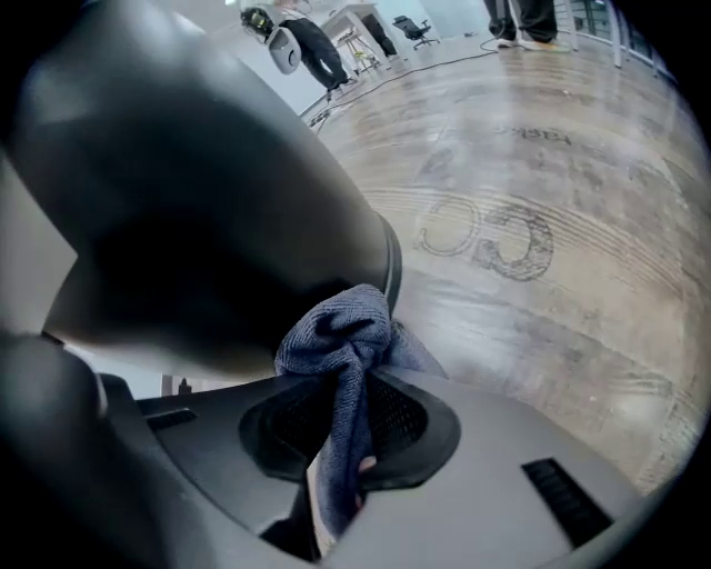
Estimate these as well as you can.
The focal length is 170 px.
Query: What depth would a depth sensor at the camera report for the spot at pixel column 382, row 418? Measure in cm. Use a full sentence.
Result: Along the camera's viewing axis, the spot at pixel column 382, row 418 is 8.1 cm out.
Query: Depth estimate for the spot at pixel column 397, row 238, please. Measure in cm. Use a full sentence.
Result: Measured from the camera, the spot at pixel column 397, row 238 is 15.6 cm away.
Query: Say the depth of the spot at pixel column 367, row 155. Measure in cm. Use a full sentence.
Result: The distance from the camera to the spot at pixel column 367, row 155 comes out to 26.0 cm.
